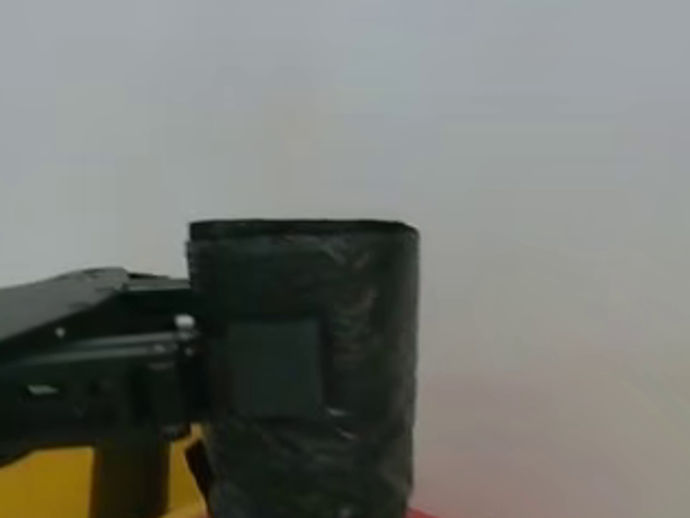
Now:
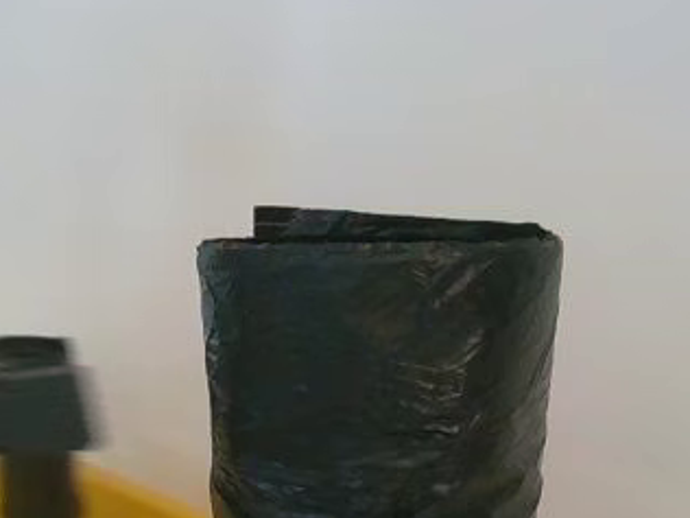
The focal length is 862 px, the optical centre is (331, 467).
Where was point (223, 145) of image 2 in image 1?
[311, 101]
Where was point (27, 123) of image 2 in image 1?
[105, 73]
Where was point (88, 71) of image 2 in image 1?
[175, 25]
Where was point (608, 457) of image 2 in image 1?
[667, 392]
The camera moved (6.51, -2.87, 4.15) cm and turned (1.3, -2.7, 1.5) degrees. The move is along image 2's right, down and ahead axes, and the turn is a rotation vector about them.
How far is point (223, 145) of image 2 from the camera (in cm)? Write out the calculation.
Same point in image 1: (311, 101)
Lens distortion: small
Corrected for the turn = (311, 101) rotated by (-1.3, 2.7, -1.5) degrees = (342, 124)
Parallax in x = 342 - 223 = 119 px
Pixels from centre = 342 - 331 = 11 px
Depth = (focal length · move right - pixels from centre · move ahead) / parallax = (862 · 6.51 - 11 · 4.15) / 119 = (5611.62 - 45.65) / 119 = 5565.97 / 119 = 46.8 cm
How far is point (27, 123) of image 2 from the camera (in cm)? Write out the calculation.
Same point in image 1: (105, 73)
Lens distortion: small
Corrected for the turn = (105, 73) rotated by (-1.3, 2.7, -1.5) degrees = (140, 106)
Parallax in x = 140 - 27 = 113 px
Pixels from centre = 140 - 331 = -191 px
Depth = (focal length · move right - pixels from centre · move ahead) / parallax = (862 · 6.51 - (-191) · 4.15) / 113 = (5611.62 - (-792.65)) / 113 = 6404.27 / 113 = 56.7 cm
